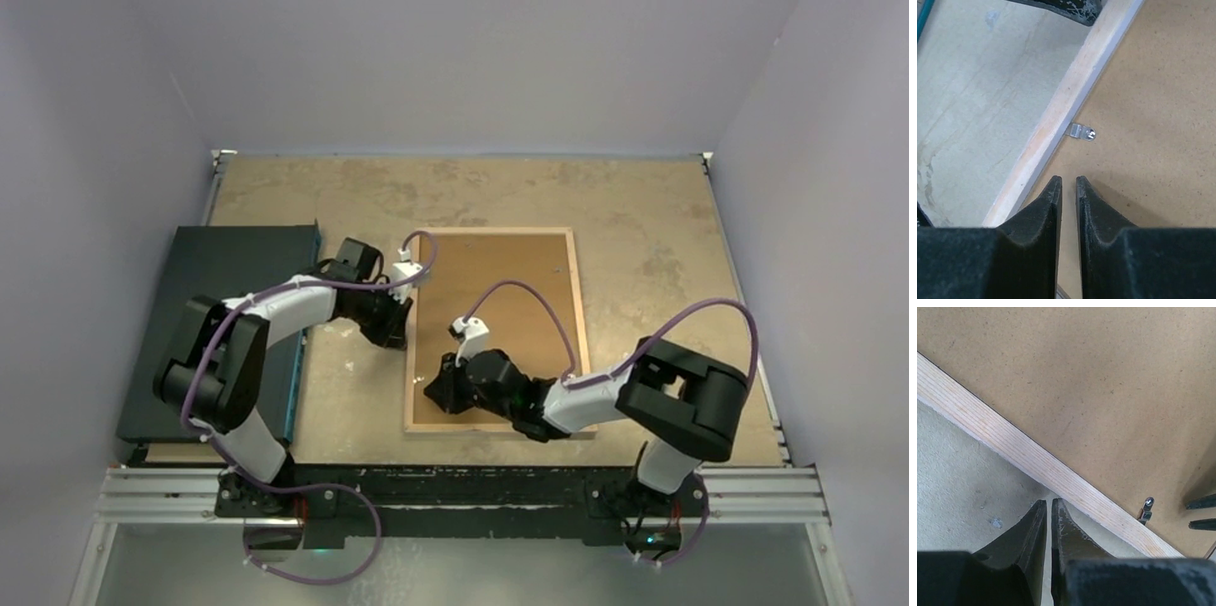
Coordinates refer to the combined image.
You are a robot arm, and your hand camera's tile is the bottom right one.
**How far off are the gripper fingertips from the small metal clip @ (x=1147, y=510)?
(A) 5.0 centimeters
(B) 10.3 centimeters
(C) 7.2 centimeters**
(C) 7.2 centimeters

